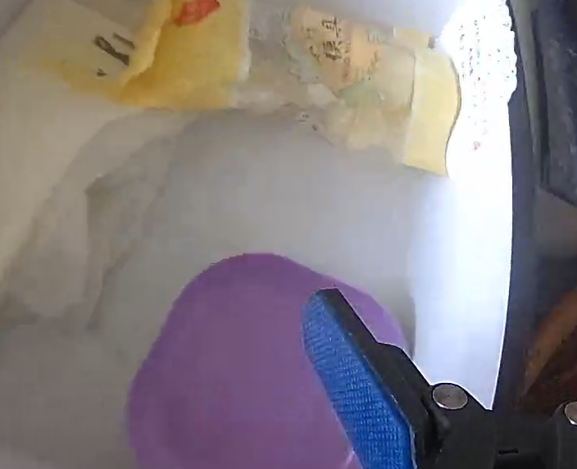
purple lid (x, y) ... (247,412)
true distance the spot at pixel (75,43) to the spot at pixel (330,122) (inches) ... 5
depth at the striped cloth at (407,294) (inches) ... not found
